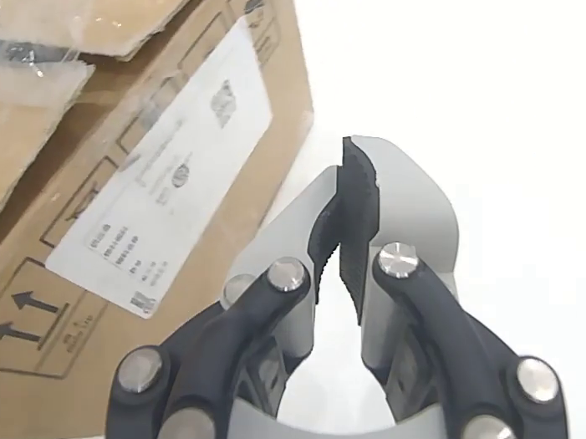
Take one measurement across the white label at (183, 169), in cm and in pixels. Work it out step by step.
True span ≈ 12.7 cm
Edges: (95, 292), (258, 66)
Span in the image = √((258 - 95)² + (292 - 66)²) = 279 px
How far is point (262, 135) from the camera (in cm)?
23.8
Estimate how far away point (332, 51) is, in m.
0.367
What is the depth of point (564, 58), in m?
0.346
